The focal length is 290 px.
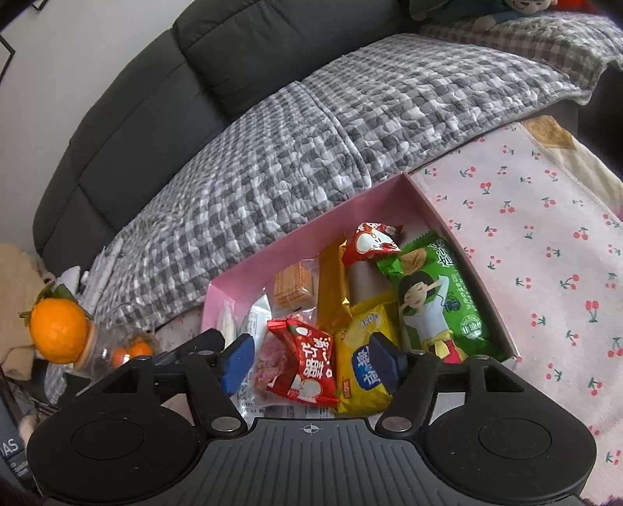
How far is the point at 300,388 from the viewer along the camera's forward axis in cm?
18.6

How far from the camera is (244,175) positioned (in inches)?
14.80

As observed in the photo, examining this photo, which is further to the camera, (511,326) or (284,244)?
(284,244)

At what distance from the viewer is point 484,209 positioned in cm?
22.9

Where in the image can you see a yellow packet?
(362, 362)

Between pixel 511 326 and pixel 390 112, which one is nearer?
pixel 511 326

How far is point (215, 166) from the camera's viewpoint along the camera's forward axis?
51.2 cm

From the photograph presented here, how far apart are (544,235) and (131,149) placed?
0.968 metres

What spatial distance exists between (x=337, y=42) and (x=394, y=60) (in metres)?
0.240

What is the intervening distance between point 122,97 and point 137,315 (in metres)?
0.723

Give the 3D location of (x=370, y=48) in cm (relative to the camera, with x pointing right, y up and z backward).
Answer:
(13.2, 50.2, -51.2)

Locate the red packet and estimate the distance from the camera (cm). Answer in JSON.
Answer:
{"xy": [308, 364], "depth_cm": 18.6}

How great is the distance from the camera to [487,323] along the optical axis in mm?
147

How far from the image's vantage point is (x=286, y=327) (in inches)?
8.40

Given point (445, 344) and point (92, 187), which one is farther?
point (92, 187)

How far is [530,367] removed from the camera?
144mm

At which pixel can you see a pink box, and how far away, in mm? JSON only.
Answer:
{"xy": [249, 273], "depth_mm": 318}

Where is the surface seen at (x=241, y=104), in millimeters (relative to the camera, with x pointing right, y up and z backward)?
(-181, 422, -645)

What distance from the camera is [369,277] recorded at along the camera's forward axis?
24.6cm

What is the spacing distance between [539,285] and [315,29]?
693 mm

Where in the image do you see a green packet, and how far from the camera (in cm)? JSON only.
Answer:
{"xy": [432, 304], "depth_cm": 16.7}
